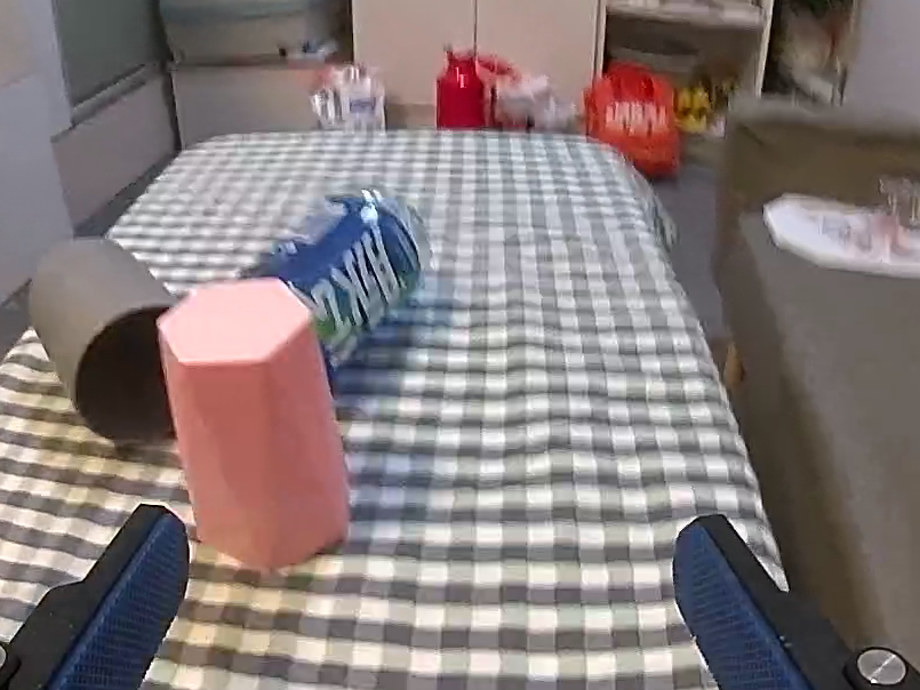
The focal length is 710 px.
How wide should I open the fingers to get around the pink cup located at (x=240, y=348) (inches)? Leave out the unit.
2.2

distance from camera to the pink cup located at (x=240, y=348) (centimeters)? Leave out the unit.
21.4

